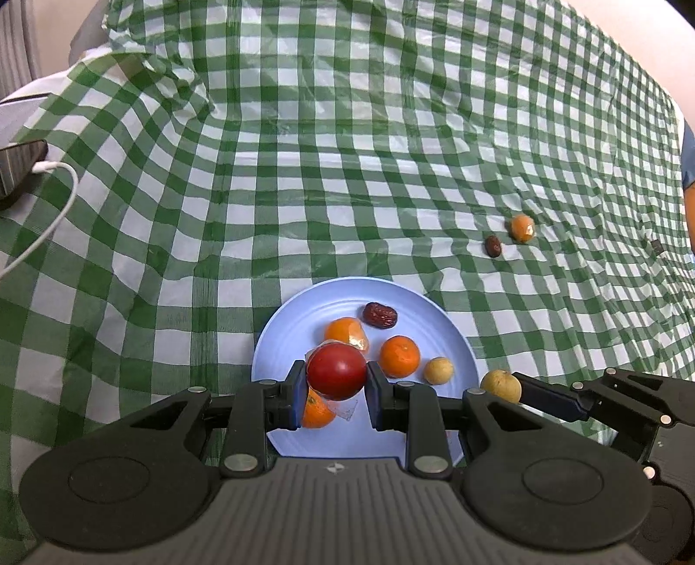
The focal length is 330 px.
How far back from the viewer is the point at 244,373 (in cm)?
25.4

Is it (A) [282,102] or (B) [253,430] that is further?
(A) [282,102]

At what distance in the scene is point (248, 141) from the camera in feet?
1.476

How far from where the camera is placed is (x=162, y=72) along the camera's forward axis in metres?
0.304

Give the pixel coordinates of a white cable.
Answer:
(51, 229)

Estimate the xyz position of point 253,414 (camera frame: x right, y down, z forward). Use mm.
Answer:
(-22, 33, 78)

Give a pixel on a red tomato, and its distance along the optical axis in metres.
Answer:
(337,370), 0.132 metres

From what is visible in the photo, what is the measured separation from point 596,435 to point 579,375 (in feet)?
0.269

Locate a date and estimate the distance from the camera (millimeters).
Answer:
(492, 246), 399 millimeters

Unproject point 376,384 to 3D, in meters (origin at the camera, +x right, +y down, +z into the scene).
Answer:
(0.014, 0.035, 0.112)

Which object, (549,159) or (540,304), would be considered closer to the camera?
(540,304)

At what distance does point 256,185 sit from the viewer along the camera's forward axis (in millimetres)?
400

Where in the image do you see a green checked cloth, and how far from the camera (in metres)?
(348, 152), 0.477 metres

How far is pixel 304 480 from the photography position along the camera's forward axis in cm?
5.5

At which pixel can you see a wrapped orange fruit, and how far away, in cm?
(521,227), 42.0 cm

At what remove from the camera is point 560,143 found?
552mm

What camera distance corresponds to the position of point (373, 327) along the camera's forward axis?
0.998 feet

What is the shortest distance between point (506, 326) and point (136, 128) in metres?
0.488

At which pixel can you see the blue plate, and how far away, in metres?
[282,335], 0.272 metres

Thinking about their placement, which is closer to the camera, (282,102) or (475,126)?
(282,102)

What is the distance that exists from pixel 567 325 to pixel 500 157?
0.349 metres

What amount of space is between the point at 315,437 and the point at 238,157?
38.2 centimetres

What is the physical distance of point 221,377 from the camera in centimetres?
24.7
